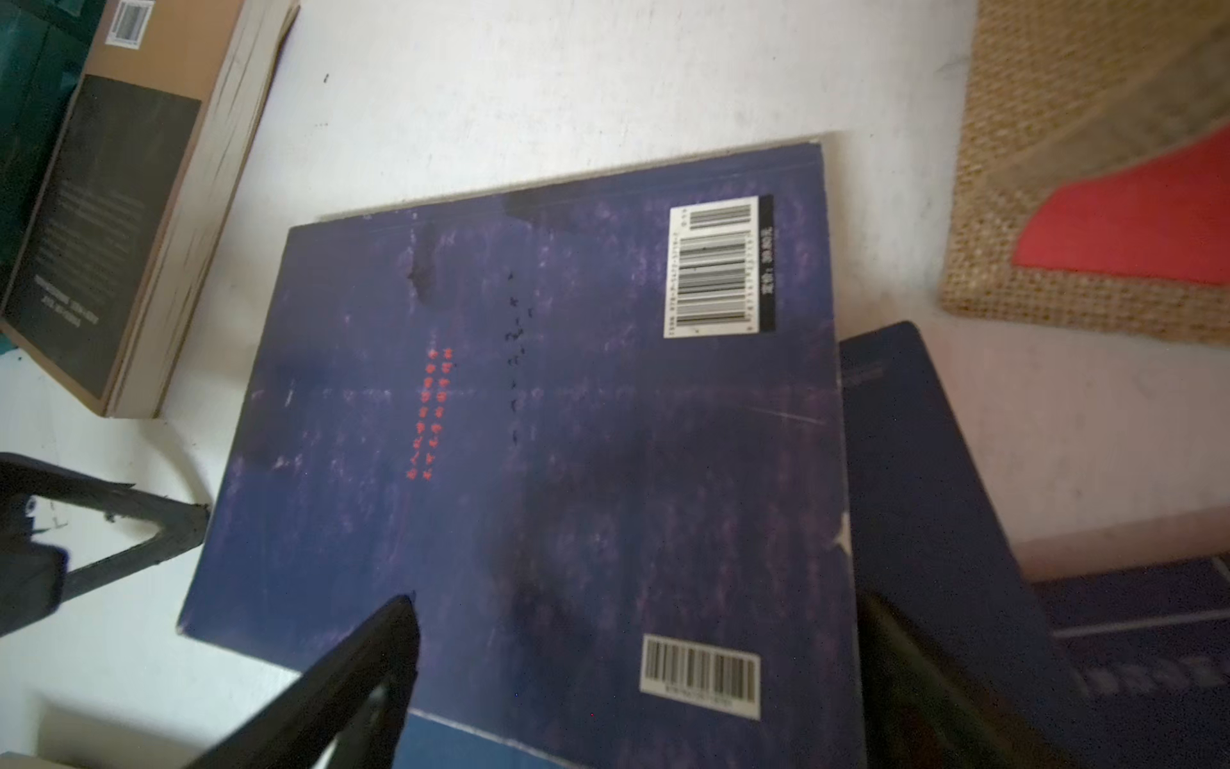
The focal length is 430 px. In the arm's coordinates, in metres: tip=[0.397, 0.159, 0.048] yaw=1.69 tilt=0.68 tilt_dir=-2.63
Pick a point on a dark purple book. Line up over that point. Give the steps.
Dark purple book: at (540, 430)
Where the gripper would land: (635, 612)
Offset right in the image: about -0.028 m
Offset up in the image: about 0.040 m
Image right, in the arm's axes = (cos(yaw), sin(yaw)) = (cos(1.69), sin(1.69)) = (-0.119, 0.993)
Image up, in the arm's axes = (-sin(yaw), cos(yaw)) = (-0.993, -0.119)
Move = offset right * image right + offset up * image up = -0.028 * (-0.119, 0.993) + 0.040 * (-0.993, -0.119) = (-0.036, -0.033) m
Target = tip + move = (0.397, 0.159) + (-0.036, -0.033) = (0.361, 0.126) m
Distance to move = sqrt((-0.036)^2 + (-0.033)^2) = 0.049 m
Lined up to begin with (within 0.02 m)? 0.049 >= 0.02, so no
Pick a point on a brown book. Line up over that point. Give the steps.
Brown book: at (168, 102)
Where the gripper would land: (635, 612)
Offset right in the image: about -0.249 m
Offset up in the image: about 0.192 m
Image right, in the arm's axes = (cos(yaw), sin(yaw)) = (cos(1.69), sin(1.69)) = (-0.119, 0.993)
Image up, in the arm's axes = (-sin(yaw), cos(yaw)) = (-0.993, -0.119)
Move = offset right * image right + offset up * image up = -0.249 * (-0.119, 0.993) + 0.192 * (-0.993, -0.119) = (-0.161, -0.270) m
Target = tip + move = (0.397, 0.159) + (-0.161, -0.270) = (0.236, -0.111) m
Distance to move = sqrt((-0.161)^2 + (-0.270)^2) = 0.314 m
Lined up to begin with (within 0.02 m)? 0.314 >= 0.02, so no
